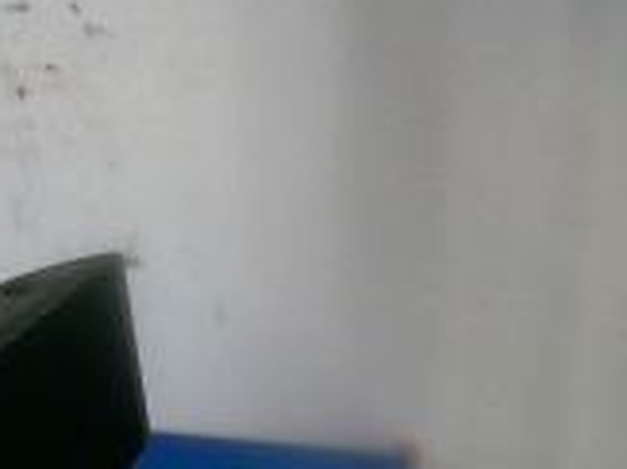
the spot at pixel (463, 305) depth estimate:
315 millimetres
depth reading for the spot at pixel (63, 455):
89 millimetres
proximity winner the spot at pixel (128, 128) vs the spot at pixel (521, 59):
The spot at pixel (521, 59)
